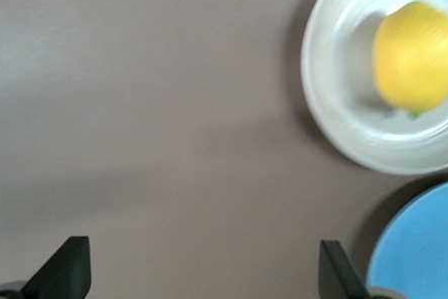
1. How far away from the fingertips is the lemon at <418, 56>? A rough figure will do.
213 mm
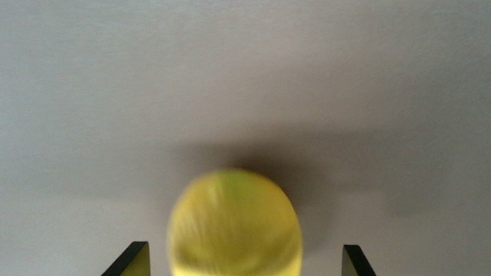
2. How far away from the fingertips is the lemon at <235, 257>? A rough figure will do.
36 mm
